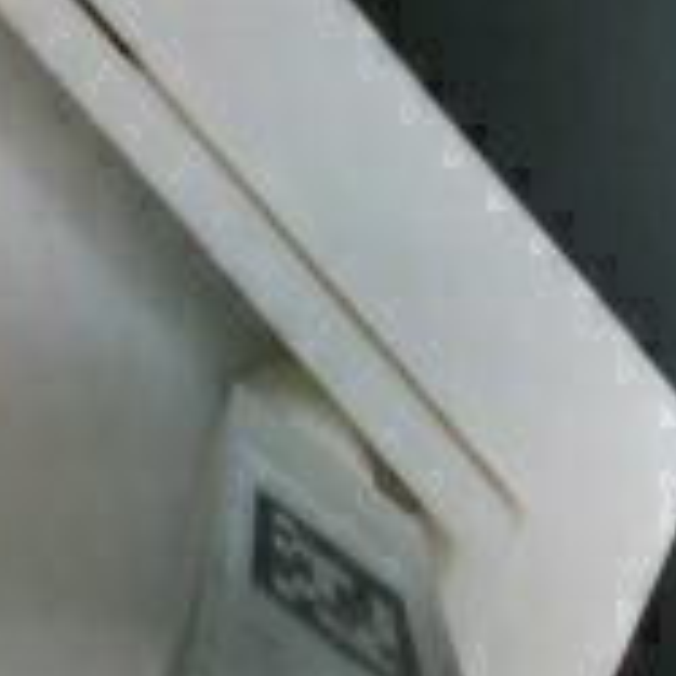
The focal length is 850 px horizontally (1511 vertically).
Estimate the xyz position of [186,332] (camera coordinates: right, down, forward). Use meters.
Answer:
(-0.027, -0.001, 0.153)

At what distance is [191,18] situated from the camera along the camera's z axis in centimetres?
12.3

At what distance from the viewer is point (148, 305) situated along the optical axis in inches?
5.99

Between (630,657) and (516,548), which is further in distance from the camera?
(630,657)

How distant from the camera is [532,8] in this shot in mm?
153

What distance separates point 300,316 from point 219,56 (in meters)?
0.024

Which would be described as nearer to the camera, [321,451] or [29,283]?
[321,451]

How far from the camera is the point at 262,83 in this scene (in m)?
0.124

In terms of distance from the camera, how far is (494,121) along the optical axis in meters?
0.155

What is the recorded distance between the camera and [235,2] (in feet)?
0.404

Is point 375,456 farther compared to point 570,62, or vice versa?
point 570,62

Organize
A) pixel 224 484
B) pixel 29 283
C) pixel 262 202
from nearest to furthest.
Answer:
pixel 224 484 < pixel 262 202 < pixel 29 283

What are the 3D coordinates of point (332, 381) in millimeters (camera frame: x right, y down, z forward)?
(-1, 4, 129)

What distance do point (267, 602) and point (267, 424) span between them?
47mm

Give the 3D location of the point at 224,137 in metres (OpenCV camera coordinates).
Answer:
(-0.017, -0.016, 0.125)

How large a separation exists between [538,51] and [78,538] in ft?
0.317

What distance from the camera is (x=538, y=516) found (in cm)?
13.3

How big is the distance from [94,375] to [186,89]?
4.4cm

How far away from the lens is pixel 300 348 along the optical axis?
128 millimetres

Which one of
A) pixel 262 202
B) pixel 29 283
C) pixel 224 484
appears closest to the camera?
pixel 224 484

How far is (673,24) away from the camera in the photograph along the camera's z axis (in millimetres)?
154

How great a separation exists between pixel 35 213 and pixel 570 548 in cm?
9.6

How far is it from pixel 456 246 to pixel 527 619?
35 millimetres
